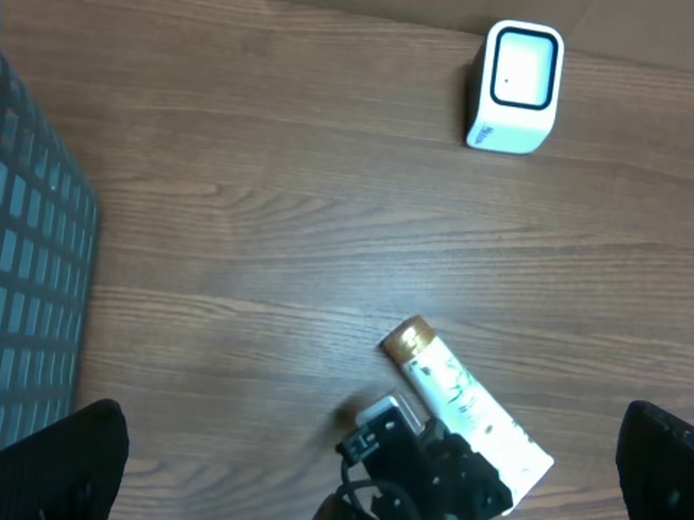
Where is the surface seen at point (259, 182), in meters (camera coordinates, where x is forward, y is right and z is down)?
(0.528, -0.097, -0.086)

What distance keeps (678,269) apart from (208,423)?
0.57m

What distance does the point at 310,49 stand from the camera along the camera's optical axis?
57.3 cm

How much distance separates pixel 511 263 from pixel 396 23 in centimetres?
33.5

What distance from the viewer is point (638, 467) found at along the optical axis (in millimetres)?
78

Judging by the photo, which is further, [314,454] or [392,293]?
[392,293]

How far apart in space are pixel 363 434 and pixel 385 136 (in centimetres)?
34.1

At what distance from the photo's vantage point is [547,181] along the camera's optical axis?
563 millimetres

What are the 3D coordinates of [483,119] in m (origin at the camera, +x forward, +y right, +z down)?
(0.510, 0.151, -0.155)

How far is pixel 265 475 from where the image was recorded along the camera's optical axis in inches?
18.16

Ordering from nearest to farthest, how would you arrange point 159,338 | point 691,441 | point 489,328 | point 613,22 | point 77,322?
point 691,441 < point 77,322 < point 159,338 < point 489,328 < point 613,22

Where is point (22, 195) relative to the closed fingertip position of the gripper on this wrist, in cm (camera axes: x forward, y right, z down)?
(22.5, -22.0, -7.7)

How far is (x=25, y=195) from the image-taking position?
12.79 inches

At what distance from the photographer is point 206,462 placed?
460 mm

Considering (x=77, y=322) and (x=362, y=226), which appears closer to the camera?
(x=77, y=322)

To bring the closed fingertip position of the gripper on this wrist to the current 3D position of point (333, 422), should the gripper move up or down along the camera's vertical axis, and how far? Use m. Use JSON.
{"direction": "down", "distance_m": 0.131}

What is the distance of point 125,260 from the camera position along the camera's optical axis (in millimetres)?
495

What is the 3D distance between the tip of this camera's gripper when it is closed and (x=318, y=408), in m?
0.40

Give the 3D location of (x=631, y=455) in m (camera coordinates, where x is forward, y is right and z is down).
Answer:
(0.081, 0.051, 0.035)

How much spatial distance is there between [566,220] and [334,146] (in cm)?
29.0

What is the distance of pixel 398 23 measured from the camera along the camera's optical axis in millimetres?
594

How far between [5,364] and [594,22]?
68.9cm

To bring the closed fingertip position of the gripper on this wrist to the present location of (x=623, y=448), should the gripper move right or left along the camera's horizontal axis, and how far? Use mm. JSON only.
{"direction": "right", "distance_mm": 48}

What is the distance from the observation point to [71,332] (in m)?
0.43

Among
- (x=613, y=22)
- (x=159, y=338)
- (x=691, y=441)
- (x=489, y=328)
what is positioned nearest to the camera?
(x=691, y=441)

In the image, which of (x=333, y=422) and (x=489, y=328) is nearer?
(x=333, y=422)

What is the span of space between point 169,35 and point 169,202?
0.689ft
